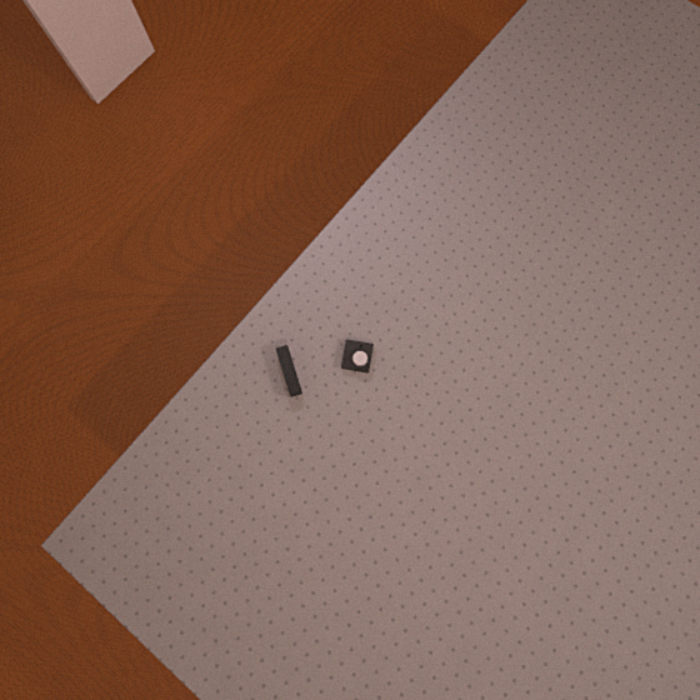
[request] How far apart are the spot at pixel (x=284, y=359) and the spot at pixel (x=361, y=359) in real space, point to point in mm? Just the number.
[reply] 155
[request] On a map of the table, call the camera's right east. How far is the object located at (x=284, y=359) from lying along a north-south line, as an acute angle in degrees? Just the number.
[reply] 19
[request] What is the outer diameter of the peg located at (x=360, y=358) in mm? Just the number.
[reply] 29
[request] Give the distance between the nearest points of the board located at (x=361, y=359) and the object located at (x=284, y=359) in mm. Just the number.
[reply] 90
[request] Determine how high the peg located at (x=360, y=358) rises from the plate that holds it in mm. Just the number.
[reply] 15
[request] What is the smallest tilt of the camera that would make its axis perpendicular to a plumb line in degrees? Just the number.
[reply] 77
